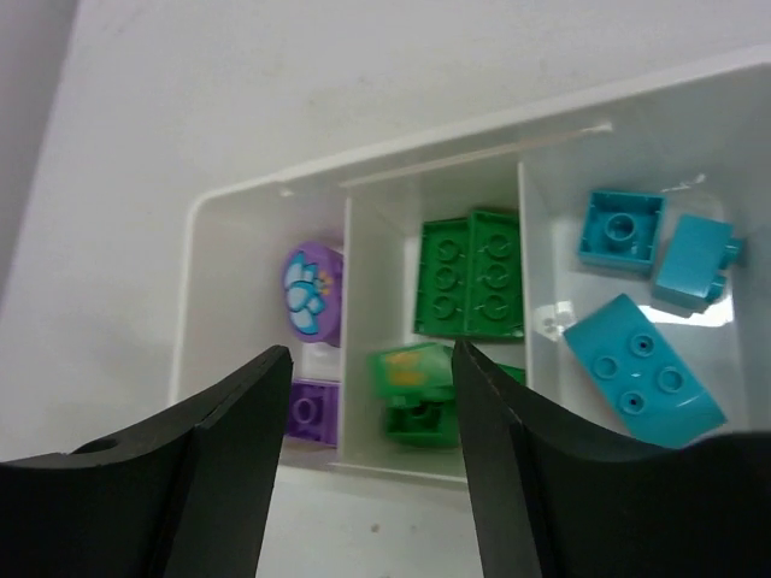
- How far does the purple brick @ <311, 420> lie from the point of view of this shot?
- ~0.251 m
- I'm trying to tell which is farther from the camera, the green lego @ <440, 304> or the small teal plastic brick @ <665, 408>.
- The green lego
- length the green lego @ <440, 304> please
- ~0.063 m
